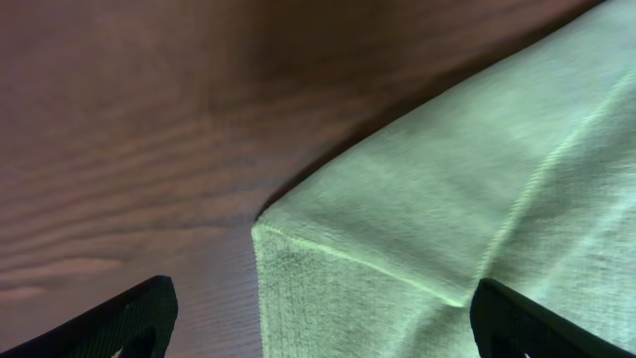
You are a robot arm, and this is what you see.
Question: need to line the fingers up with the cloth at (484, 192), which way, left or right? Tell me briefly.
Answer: Pretty sure it's right.

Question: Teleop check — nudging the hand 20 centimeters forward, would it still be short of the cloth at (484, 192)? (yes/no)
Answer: no

